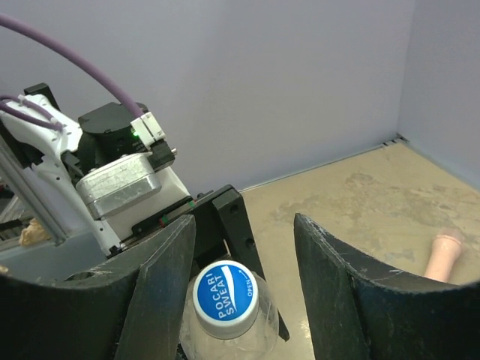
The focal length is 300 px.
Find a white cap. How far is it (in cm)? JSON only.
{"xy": [226, 288], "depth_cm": 12.7}
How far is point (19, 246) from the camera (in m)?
0.802
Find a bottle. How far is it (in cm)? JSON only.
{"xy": [230, 314], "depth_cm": 12.2}
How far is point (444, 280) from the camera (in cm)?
48.1
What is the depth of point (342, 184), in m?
0.769
